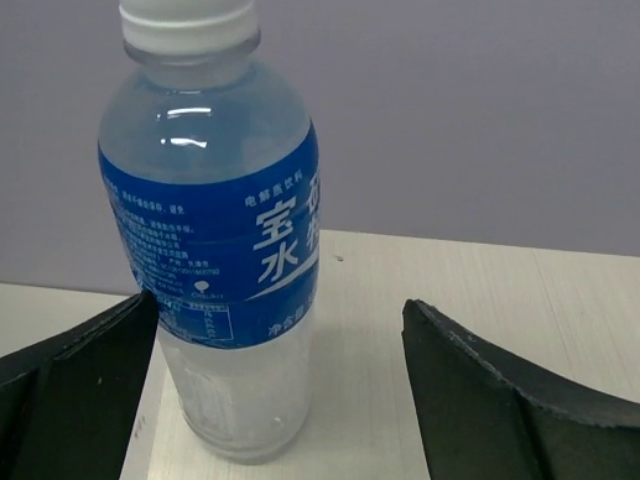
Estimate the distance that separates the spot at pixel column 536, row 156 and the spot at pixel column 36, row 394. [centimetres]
About 46.2 centimetres.
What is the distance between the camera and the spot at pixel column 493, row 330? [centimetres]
About 30.3 centimetres.
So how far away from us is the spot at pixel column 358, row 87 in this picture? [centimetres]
About 39.9 centimetres.
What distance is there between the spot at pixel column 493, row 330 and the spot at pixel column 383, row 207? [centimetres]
About 22.9 centimetres.
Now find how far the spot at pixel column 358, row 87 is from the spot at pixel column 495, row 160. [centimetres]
About 15.4 centimetres.
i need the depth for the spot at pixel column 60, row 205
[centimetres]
About 51.6 centimetres.
